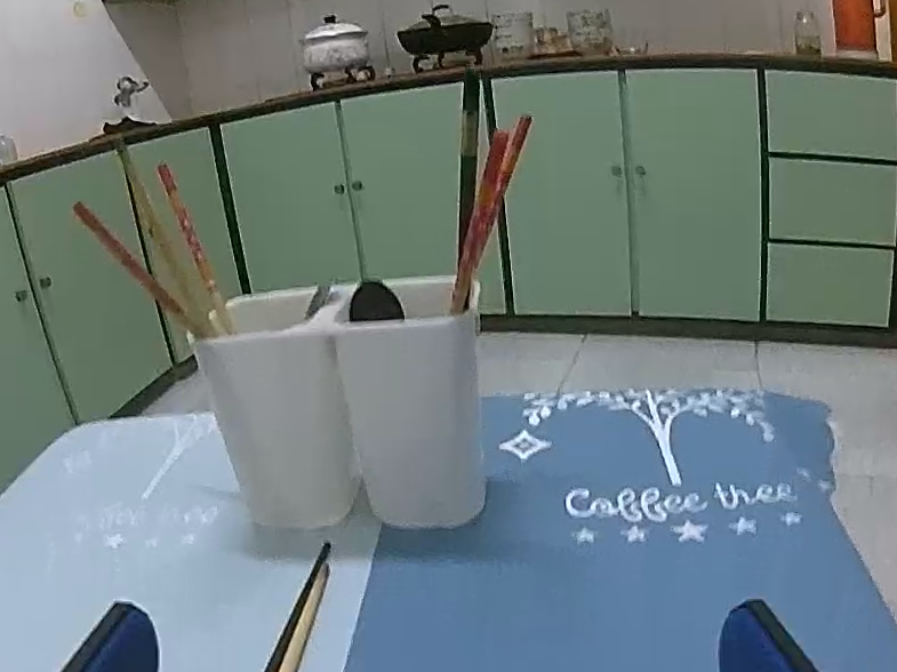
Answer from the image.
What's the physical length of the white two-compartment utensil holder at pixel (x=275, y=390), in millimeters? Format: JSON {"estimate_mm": 139}
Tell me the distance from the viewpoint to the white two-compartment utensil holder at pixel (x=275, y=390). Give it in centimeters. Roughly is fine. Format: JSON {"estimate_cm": 36}
